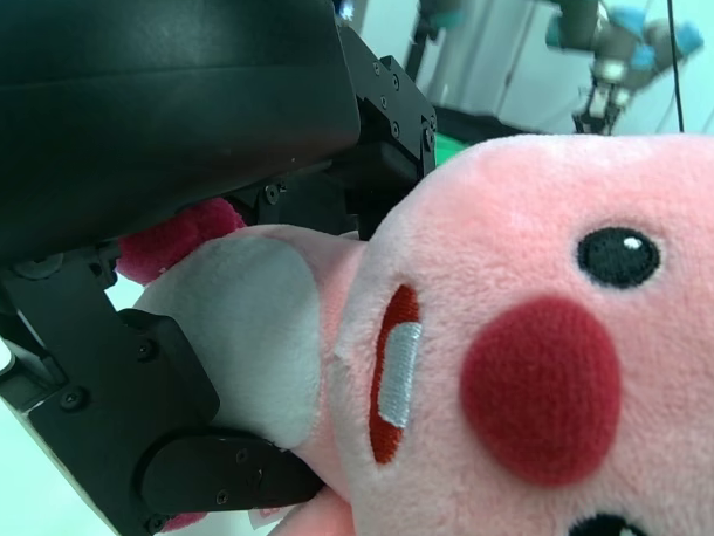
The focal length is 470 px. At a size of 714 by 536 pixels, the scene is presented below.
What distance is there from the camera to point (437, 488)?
70 millimetres

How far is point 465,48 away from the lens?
147.0 cm

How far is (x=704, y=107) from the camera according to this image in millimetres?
1592

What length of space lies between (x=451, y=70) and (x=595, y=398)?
1581 mm

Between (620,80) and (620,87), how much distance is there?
0.93 inches

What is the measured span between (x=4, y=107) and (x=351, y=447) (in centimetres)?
6.9

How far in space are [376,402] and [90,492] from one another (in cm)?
4.8

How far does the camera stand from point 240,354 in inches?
3.65

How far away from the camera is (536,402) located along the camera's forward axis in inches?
2.50

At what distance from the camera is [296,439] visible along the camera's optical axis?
0.093 m

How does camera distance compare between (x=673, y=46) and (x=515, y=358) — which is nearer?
(x=515, y=358)

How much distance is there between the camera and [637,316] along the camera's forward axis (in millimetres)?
63

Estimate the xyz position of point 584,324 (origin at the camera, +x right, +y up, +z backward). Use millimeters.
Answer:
(32, -8, -64)

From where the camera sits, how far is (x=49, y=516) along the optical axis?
0.201 metres

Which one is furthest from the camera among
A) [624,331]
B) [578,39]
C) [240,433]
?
[578,39]

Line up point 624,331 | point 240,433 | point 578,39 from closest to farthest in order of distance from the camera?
point 624,331 → point 240,433 → point 578,39

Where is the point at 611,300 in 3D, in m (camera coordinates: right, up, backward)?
(0.036, -0.005, -0.065)

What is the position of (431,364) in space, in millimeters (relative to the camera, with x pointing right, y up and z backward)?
(12, -16, -74)

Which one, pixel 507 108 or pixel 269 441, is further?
pixel 507 108

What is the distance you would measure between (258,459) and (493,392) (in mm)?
51

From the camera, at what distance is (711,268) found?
0.059m

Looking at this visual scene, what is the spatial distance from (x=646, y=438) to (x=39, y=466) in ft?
0.844

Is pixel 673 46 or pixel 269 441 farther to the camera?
pixel 673 46
